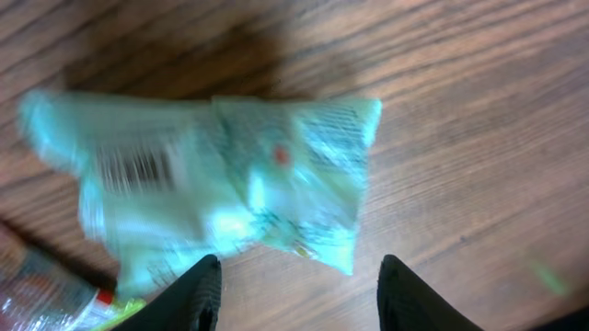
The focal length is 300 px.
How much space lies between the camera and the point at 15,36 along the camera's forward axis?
0.325 feet

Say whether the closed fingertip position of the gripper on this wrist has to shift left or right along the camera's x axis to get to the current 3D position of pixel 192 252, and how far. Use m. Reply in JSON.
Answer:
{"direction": "left", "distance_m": 0.038}

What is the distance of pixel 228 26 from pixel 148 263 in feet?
0.312

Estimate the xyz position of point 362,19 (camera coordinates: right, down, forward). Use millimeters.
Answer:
(26, -58, 117)

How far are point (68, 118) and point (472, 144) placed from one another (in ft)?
0.598

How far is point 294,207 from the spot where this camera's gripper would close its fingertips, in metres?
0.021

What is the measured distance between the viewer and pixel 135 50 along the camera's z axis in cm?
10.8

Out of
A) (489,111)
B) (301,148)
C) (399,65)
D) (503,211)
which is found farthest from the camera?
(503,211)

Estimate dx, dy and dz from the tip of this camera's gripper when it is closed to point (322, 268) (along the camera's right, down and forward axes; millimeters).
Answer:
(18, 31, 96)

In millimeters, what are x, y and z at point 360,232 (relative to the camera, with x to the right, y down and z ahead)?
(39, 40, 181)

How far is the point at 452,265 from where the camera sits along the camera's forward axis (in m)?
0.219

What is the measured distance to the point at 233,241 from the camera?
0.357 ft

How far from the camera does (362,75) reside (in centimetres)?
12.9

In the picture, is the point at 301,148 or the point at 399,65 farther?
the point at 399,65

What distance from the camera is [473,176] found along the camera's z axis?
174 mm

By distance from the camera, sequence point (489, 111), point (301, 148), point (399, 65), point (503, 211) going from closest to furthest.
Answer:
1. point (301, 148)
2. point (399, 65)
3. point (489, 111)
4. point (503, 211)

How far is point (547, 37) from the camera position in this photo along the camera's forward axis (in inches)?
5.38

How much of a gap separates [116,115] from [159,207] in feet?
0.110

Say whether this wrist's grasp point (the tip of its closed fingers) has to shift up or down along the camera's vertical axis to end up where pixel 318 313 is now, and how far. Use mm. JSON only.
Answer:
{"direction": "down", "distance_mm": 74}

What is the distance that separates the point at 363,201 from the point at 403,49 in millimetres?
82

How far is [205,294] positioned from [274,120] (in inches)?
2.20

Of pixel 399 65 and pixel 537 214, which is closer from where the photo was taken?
pixel 399 65

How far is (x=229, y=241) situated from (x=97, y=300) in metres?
0.094

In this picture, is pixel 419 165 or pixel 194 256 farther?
pixel 419 165

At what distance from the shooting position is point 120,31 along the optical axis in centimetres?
10.4

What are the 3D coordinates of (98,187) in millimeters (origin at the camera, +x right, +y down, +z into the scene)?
(-66, 7, 99)

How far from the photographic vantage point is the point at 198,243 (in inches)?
4.18
